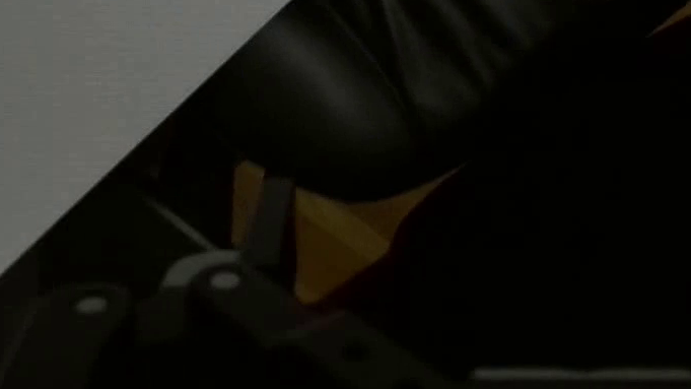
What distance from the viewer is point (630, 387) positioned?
3.83 inches

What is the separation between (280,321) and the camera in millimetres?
105

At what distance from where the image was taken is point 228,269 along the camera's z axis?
11.9 cm

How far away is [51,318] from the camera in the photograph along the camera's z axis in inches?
4.20
